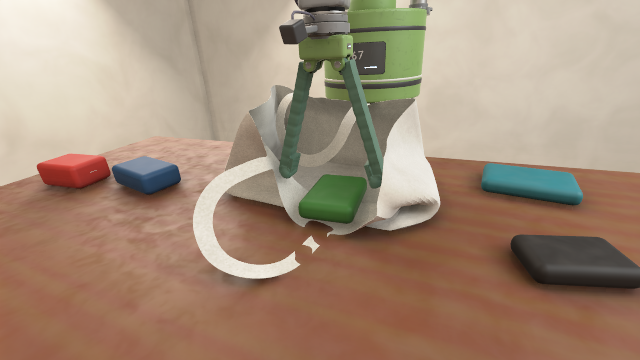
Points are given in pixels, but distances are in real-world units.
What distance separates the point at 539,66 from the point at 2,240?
2.942m

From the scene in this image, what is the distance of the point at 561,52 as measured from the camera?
6.999 ft

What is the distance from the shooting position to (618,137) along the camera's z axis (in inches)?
86.91

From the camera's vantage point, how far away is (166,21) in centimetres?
284.0

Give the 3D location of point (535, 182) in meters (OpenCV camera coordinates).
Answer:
(0.408, 0.005, 0.557)

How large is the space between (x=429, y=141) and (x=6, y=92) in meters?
3.111

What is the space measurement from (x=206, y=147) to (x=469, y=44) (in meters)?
2.263

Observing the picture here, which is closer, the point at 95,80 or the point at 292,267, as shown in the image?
the point at 292,267

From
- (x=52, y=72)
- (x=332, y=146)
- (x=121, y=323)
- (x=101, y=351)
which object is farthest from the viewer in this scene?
(x=52, y=72)

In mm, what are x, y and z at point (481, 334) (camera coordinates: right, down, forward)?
(169, 162, 308)

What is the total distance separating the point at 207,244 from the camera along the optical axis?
402 millimetres

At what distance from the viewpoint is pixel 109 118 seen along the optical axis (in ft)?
8.021

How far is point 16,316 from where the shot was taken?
36.0 cm

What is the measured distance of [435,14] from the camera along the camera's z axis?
2318 millimetres

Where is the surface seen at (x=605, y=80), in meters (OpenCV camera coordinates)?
(2.043, -0.712, 2.107)

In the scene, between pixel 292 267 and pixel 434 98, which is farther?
pixel 434 98

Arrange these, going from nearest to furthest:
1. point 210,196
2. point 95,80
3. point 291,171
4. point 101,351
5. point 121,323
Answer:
point 101,351
point 121,323
point 210,196
point 291,171
point 95,80

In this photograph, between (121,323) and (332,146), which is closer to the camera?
(121,323)

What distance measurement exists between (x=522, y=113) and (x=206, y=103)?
316.6 cm

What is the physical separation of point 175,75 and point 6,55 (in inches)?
51.09

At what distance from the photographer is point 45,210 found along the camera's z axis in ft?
2.017

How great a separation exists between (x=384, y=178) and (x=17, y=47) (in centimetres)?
261.0

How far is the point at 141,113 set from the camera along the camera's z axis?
2703 millimetres
